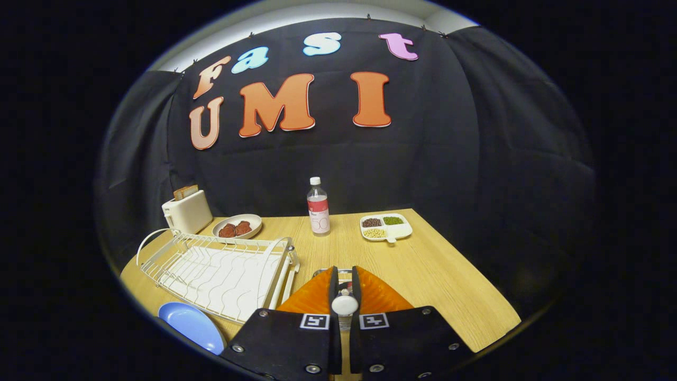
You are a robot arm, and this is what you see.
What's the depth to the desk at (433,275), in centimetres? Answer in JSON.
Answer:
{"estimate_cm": 28.7}
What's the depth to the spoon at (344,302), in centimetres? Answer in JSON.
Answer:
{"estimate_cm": 8.0}
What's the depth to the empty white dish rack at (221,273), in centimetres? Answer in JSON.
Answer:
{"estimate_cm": 29.6}
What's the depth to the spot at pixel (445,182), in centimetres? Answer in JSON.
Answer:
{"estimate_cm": 64.8}
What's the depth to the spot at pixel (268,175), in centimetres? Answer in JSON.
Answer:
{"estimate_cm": 67.3}
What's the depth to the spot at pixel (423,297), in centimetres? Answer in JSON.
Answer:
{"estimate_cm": 23.2}
